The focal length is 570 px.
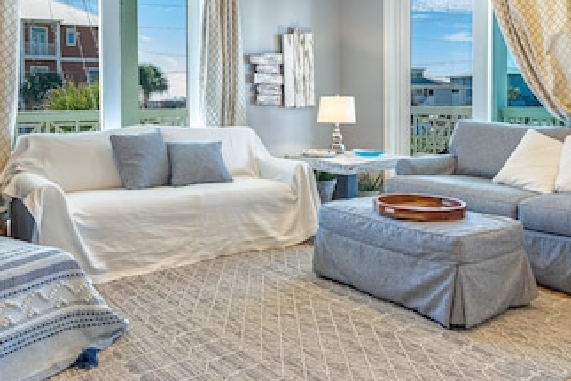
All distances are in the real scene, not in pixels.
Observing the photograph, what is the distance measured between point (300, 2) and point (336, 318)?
338cm

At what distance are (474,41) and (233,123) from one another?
208 centimetres

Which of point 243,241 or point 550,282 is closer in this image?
point 550,282

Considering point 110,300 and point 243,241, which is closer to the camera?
point 110,300

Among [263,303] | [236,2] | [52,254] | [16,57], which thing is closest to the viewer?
[52,254]

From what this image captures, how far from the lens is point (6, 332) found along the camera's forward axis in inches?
83.0

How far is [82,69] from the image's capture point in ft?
13.4

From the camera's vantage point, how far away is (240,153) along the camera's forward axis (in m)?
4.47

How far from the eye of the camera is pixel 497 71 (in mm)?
4502

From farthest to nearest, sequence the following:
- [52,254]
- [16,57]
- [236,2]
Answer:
[236,2] > [16,57] > [52,254]

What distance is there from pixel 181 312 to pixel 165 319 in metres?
0.10

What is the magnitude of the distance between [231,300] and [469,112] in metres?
2.73

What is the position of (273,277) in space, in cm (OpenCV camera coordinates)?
(-7, 50, 342)

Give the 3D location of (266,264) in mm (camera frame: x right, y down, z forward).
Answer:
(-121, 458, 3671)

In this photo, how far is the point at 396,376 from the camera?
88.2 inches

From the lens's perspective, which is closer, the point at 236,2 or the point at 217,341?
the point at 217,341

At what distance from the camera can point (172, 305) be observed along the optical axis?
2965 millimetres

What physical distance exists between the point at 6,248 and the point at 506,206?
2.63 metres

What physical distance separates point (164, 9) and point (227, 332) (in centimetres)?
286

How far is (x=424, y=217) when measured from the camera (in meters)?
2.88

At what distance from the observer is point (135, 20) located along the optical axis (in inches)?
169

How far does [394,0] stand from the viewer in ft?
16.7

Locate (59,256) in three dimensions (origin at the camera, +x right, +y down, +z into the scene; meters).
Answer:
(-0.93, 0.26, 2.36)
